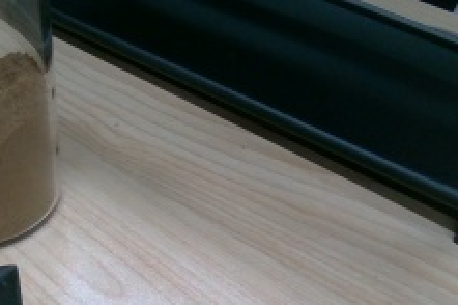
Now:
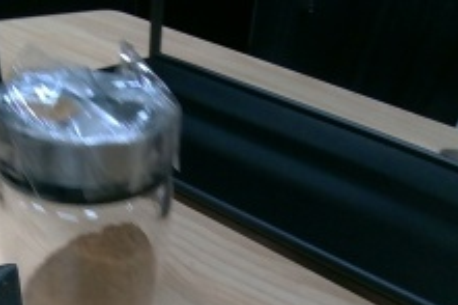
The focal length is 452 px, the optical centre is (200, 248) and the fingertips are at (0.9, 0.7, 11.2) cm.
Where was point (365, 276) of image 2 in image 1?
[330, 141]
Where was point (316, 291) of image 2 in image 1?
[263, 156]
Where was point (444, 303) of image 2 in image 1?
[418, 169]
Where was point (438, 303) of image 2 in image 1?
[411, 168]
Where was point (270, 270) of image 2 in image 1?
[212, 134]
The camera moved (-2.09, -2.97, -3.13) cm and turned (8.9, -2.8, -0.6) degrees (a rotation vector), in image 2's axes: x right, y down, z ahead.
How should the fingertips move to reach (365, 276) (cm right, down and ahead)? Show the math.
Match in image 1: (330, 141)
Lens distortion: small
With the camera's turn undone = (330, 141) rotated by (-8.9, 2.8, 0.6) degrees = (352, 213)
Parallax in y = 213 - 276 = -63 px
Pixels from centre = 213 - 248 = -35 px
Depth = (focal length * move down - pixels from centre * move ahead) / parallax = (452 * (-2.97) - (-35) * (-3.13)) / (-63) = (-1342.44 - 109.55) / (-63) = -1451.99 / (-63) = 23.0 cm
Right of the camera = (x - centre x) * depth / focal length = (365 - 200) * 23.0 / 452 = 8.4 cm
Down from the camera = (y - centre y) * depth / focal length = (276 - 248) * 23.0 / 452 = 1.4 cm
From the fingertips = (right, down, depth) - fingertips = (8.4, 1.4, 23.0) - (0.9, 0.7, 11.2) = (7.5, 0.7, 11.8) cm
Would the fingertips close on that exact spot? no
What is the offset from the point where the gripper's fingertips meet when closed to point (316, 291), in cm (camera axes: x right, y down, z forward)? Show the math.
Match in image 1: (263, 156)
Lens distortion: small
With the camera's turn undone = (263, 156) rotated by (-8.9, 2.8, 0.6) degrees = (285, 228)
Parallax in y = 228 - 291 = -63 px
Pixels from centre = 228 - 248 = -20 px
Depth = (focal length * move down - pixels from centre * move ahead) / parallax = (452 * (-2.97) - (-20) * (-3.13)) / (-63) = (-1342.44 - 62.6) / (-63) = -1405.04 / (-63) = 22.3 cm
Right of the camera = (x - centre x) * depth / focal length = (316 - 200) * 22.3 / 452 = 5.7 cm
Down from the camera = (y - centre y) * depth / focal length = (291 - 248) * 22.3 / 452 = 2.1 cm
From the fingertips = (right, down, depth) - fingertips = (5.7, 2.1, 22.3) - (0.9, 0.7, 11.2) = (4.8, 1.4, 11.1) cm
Would the fingertips close on that exact spot? no
